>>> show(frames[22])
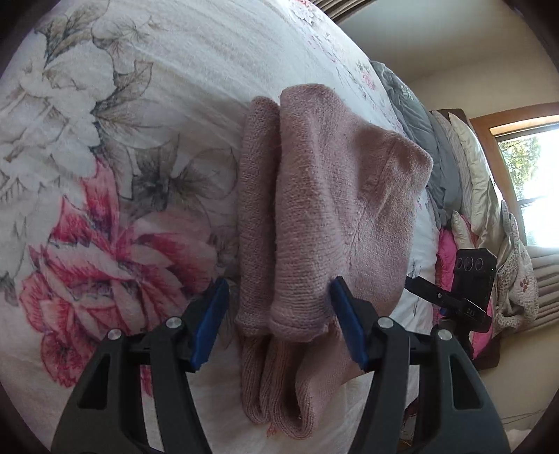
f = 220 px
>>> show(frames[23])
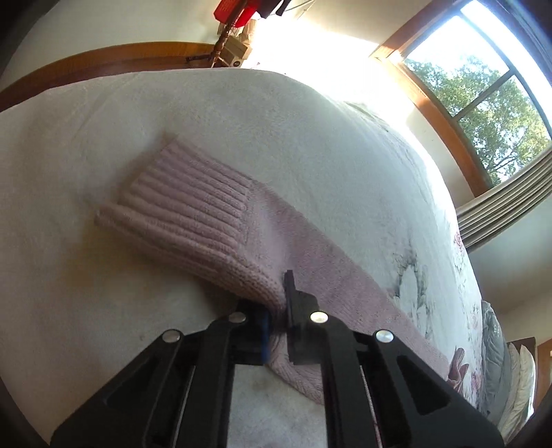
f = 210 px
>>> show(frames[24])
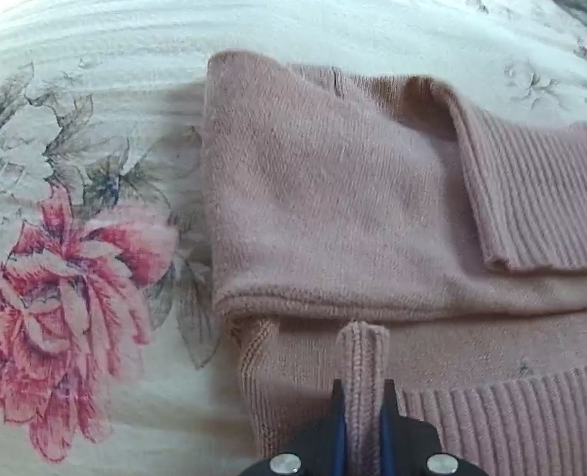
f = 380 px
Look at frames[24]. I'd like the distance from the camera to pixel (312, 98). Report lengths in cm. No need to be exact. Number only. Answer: 21
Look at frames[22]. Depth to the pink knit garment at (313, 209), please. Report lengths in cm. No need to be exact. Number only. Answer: 11
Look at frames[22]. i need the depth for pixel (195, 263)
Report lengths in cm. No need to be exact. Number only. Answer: 10
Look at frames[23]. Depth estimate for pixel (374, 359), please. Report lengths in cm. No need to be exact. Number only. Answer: 6
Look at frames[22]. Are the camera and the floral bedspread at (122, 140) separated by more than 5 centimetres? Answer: yes
